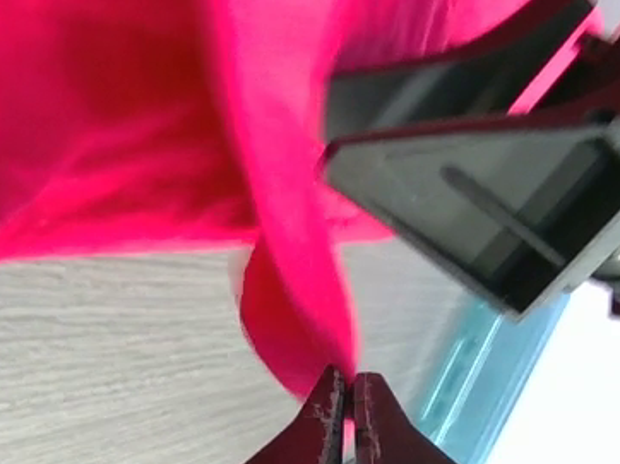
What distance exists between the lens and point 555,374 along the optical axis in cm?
82.8

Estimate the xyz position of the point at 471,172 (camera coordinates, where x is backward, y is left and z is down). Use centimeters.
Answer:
(-19.1, -4.7, -1.7)

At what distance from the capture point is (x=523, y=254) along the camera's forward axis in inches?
8.16

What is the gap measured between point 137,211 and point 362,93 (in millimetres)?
88

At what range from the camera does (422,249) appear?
20.2 centimetres

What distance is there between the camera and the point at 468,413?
835 millimetres

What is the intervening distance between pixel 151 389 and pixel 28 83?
143 mm

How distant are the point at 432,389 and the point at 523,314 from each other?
1.890ft

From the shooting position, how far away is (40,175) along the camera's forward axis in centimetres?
14.8

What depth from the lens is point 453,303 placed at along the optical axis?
0.652 m

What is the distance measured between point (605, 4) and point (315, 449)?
64.5 centimetres

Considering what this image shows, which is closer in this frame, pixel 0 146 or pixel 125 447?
pixel 0 146

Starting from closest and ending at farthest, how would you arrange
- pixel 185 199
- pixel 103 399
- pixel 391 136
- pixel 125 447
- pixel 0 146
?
1. pixel 0 146
2. pixel 391 136
3. pixel 185 199
4. pixel 103 399
5. pixel 125 447

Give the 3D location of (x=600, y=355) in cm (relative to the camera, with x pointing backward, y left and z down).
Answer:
(-80.9, -36.5, 15.5)

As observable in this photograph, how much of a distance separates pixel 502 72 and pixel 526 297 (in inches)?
3.52

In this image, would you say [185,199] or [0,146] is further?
[185,199]

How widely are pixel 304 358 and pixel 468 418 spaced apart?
746 millimetres

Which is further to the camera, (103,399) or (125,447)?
(125,447)

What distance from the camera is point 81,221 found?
0.179 meters

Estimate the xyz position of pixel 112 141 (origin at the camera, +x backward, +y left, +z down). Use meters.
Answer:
(-0.170, 0.048, -0.022)

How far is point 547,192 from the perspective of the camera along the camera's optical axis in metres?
0.198

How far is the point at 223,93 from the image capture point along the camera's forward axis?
0.609 ft

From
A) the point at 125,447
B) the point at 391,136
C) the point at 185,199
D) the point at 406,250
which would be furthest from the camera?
the point at 406,250
